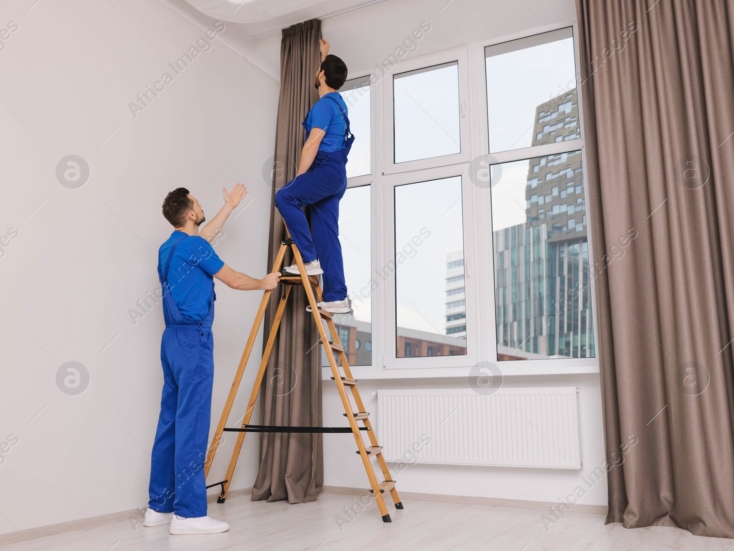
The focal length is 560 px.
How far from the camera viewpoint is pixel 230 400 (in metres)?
3.07

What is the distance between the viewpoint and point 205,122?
355cm

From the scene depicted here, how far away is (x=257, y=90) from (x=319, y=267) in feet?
5.61

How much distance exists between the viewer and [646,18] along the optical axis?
288 cm

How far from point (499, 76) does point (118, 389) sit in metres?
2.94

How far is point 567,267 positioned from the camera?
3.26 meters

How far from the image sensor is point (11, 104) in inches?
98.7

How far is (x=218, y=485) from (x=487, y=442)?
1.59 meters

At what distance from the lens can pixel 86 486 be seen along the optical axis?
258 cm

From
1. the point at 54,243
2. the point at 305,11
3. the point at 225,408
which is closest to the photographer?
the point at 54,243

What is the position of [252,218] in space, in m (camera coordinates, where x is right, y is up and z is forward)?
(-0.78, 0.39, 3.83)

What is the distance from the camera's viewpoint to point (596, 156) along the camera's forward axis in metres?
2.92

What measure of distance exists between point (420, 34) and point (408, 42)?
127mm

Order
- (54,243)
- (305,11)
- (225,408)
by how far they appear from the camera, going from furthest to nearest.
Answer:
(305,11) → (225,408) → (54,243)

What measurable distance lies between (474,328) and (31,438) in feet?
7.63

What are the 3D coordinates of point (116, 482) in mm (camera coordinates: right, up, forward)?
(-1209, -996, 2721)

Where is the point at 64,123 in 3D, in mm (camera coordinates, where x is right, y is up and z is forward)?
(-1447, 727, 2708)

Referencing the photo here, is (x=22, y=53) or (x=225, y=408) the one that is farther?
(x=225, y=408)

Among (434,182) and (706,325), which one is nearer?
(706,325)

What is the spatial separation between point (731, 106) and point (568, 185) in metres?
0.93

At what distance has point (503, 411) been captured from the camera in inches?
122

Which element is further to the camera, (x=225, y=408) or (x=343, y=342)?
(x=343, y=342)

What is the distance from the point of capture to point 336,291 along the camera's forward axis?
10.1ft
